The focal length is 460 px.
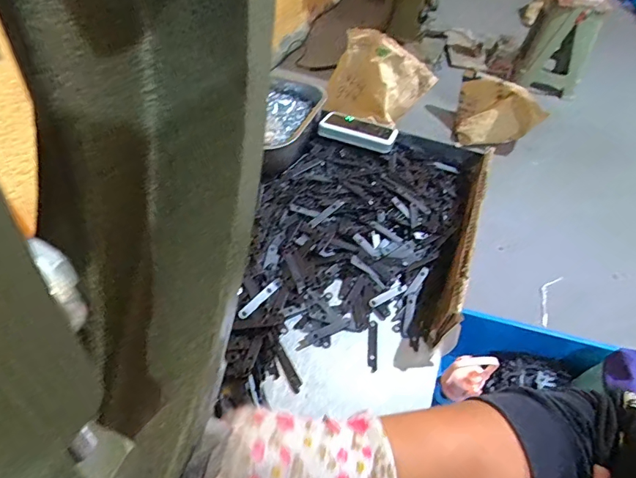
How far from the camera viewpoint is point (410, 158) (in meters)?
0.613

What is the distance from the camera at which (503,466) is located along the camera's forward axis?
0.931 feet

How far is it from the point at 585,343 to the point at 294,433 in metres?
1.167

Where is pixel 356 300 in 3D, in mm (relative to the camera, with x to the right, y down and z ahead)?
(39, 62, 462)

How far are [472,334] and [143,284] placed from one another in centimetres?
125.8

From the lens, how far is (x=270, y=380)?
0.392 metres

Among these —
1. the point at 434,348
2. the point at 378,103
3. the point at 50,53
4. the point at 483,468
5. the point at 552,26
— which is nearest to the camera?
the point at 50,53

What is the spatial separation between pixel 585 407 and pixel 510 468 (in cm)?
7.8

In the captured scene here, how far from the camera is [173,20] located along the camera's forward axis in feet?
0.360

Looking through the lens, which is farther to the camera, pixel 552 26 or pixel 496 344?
pixel 552 26

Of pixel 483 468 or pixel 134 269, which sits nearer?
pixel 134 269

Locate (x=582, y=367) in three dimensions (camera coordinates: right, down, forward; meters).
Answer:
(0.703, 0.342, 1.211)

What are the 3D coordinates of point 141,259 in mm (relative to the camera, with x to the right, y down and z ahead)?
(-55, 6, 142)

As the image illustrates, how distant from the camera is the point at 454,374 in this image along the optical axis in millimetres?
1026

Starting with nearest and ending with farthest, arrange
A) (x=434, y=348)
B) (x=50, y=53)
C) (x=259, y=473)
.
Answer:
(x=50, y=53)
(x=259, y=473)
(x=434, y=348)

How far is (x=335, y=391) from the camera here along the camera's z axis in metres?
0.392

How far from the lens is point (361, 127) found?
0.617 meters

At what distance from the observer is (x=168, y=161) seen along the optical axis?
0.132 metres

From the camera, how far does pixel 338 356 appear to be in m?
0.418

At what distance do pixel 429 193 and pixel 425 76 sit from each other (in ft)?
4.938

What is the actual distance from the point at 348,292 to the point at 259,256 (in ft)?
0.323

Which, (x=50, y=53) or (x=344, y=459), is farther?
(x=344, y=459)

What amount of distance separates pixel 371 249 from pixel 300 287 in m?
0.095
